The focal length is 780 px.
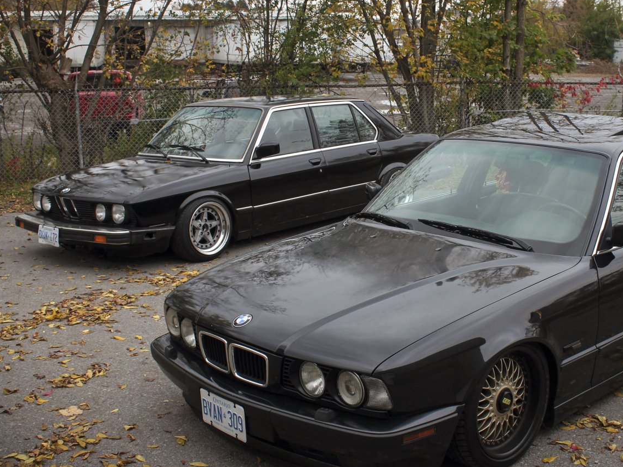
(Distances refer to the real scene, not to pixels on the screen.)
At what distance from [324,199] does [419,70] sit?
19.2ft

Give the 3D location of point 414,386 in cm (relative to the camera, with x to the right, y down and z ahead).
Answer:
(42, 63, 315)

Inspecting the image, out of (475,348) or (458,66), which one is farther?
(458,66)

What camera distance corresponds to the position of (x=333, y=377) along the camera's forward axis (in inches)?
128

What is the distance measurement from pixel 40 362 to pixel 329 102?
15.4ft

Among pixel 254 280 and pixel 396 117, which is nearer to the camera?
pixel 254 280

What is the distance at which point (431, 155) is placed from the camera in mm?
5053

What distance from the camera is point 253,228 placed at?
8.04 m

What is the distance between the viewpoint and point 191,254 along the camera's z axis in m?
7.55

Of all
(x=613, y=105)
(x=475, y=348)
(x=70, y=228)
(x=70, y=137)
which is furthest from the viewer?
(x=613, y=105)

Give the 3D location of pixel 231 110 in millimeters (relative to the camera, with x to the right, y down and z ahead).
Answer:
(-861, -1335, 8496)

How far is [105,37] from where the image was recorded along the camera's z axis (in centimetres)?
1336

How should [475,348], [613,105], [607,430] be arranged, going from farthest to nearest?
[613,105] → [607,430] → [475,348]

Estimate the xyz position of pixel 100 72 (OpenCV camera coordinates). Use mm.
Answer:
(-3697, -2838, 14020)

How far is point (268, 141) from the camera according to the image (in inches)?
322

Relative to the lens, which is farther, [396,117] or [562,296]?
[396,117]

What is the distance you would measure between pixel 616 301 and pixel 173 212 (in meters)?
4.52

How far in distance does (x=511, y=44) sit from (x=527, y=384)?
11538 millimetres

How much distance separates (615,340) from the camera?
401 centimetres

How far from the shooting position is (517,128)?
4975 mm

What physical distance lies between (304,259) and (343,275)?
0.39 m

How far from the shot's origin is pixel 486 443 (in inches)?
138

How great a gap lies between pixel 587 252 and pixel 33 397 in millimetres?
3233
